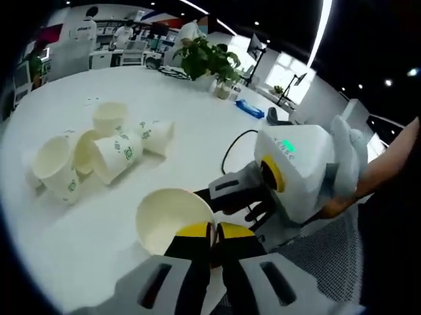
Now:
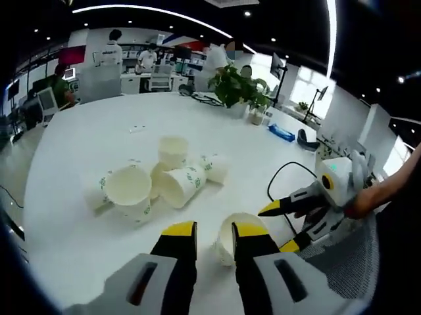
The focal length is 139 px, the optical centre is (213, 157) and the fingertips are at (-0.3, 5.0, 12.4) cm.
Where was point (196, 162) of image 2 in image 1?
[132, 129]
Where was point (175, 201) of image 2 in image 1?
[104, 175]
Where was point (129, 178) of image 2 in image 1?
[53, 149]
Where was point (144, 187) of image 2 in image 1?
[63, 158]
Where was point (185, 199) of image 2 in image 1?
[113, 172]
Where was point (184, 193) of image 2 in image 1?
[108, 165]
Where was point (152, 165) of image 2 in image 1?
[82, 133]
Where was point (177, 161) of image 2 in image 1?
[110, 128]
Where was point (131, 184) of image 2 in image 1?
[56, 155]
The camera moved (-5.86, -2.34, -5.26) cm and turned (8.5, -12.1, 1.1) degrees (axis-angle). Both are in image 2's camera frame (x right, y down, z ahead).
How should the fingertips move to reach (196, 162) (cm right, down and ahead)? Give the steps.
Match in image 1: (132, 129)
Lens distortion: too large to triangulate
Estimated depth ~ 30.1 cm
Right of the camera = (x - centre x) * depth / focal length = (196 - 213) * 30.1 / 139 = -3.7 cm
Down from the camera = (y - centre y) * depth / focal length = (162 - 157) * 30.1 / 139 = 1.1 cm
Offset = (right, down, depth) - fingertips = (-3.7, 1.1, 30.1) - (-0.3, 5.0, 12.4) = (-3.4, -3.9, 17.7) cm
Between the fingers? no
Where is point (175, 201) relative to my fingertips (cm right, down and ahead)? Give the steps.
Match in image 1: (104, 175)
Lens distortion: too large to triangulate
Estimated depth ~ 24.3 cm
Right of the camera ~ -7.0 cm
Down from the camera ~ 8.1 cm
Offset = (right, down, depth) - fingertips = (-7.0, 8.1, 24.3) - (-0.3, 5.0, 12.4) = (-6.7, 3.1, 11.9) cm
Between the fingers? no
